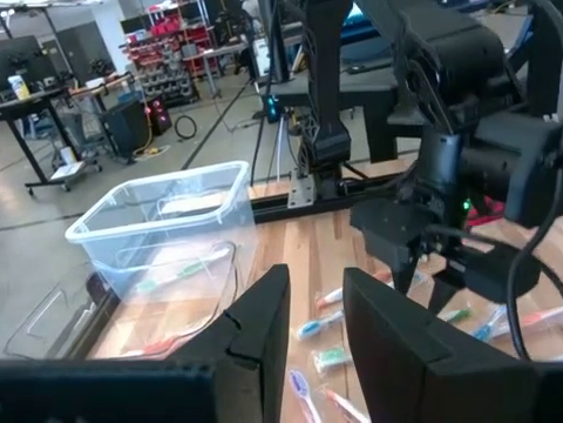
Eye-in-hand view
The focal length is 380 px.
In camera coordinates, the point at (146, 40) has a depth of 5.04 m.
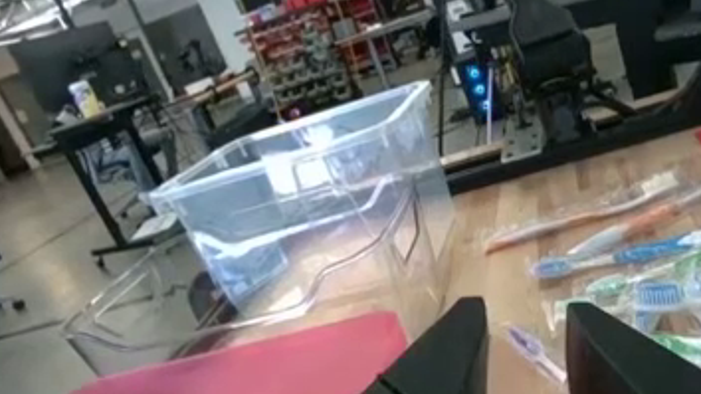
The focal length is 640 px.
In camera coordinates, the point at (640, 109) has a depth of 0.67 m.
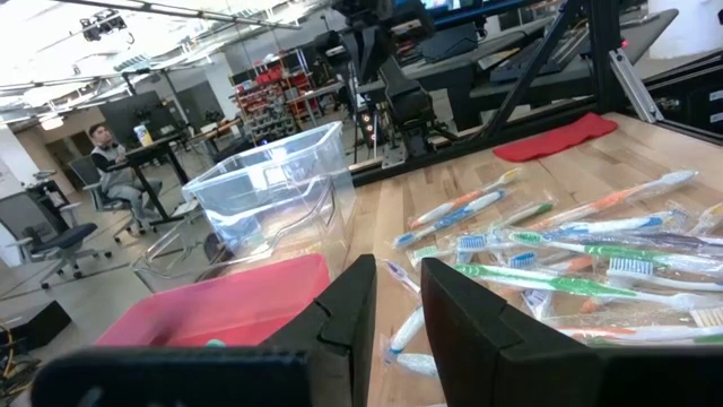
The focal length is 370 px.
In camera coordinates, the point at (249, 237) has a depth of 0.56 m.
